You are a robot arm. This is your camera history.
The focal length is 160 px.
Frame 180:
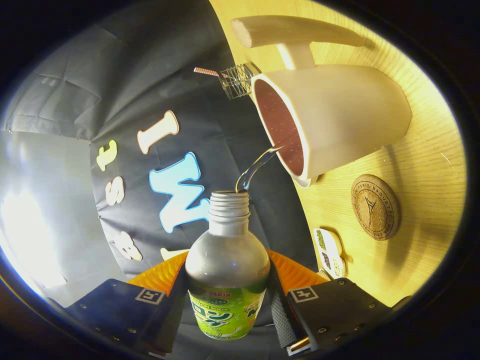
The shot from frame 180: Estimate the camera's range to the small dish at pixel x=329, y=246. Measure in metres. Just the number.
0.278
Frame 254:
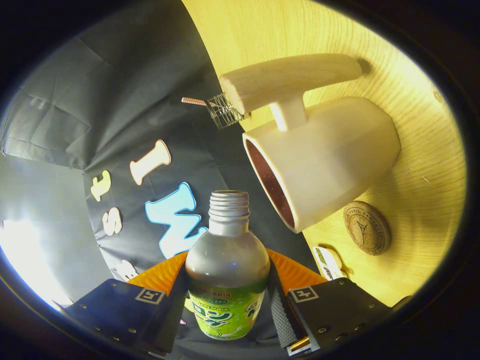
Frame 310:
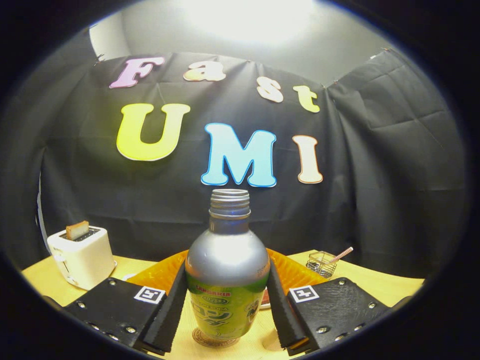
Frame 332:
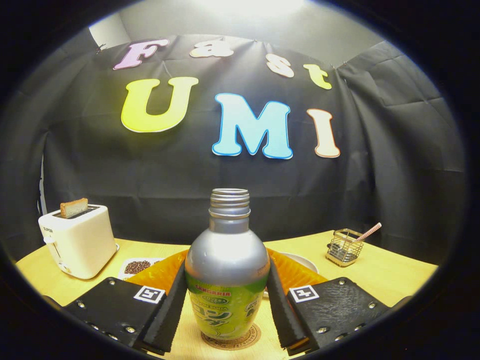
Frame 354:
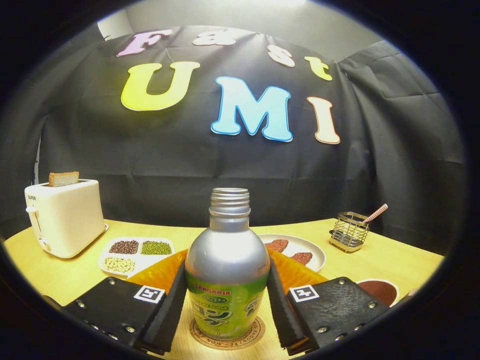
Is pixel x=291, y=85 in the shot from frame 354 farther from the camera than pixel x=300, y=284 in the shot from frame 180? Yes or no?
yes
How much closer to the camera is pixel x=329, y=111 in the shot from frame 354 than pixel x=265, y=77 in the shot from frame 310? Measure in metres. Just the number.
0.134
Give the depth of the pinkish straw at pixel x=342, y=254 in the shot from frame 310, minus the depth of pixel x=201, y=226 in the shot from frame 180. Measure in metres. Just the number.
-0.296
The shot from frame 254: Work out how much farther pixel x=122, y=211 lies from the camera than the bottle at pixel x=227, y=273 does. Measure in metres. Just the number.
0.667
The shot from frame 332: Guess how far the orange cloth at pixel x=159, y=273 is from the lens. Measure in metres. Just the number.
0.086
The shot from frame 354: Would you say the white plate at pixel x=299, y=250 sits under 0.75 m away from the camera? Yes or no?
yes
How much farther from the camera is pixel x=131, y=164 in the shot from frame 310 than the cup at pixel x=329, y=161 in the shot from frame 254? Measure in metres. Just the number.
0.448
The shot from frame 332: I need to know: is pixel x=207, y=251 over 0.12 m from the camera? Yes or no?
no
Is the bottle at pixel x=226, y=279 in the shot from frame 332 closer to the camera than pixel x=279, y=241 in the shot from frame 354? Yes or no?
yes
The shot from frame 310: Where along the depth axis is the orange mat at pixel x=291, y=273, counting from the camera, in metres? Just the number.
0.093
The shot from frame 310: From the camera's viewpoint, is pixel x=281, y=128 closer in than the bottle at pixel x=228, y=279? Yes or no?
no
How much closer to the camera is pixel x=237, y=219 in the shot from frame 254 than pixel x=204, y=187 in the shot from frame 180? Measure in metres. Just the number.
0.559
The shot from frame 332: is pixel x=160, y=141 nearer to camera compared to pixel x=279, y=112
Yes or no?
yes
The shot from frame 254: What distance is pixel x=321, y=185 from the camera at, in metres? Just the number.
0.075
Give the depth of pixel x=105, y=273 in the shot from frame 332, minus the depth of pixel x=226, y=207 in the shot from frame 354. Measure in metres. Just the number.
0.107
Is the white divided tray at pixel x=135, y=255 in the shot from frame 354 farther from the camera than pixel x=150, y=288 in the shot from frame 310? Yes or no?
yes
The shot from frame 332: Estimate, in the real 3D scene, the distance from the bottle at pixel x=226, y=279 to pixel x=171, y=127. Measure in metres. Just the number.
0.567
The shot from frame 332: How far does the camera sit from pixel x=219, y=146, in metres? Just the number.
0.557
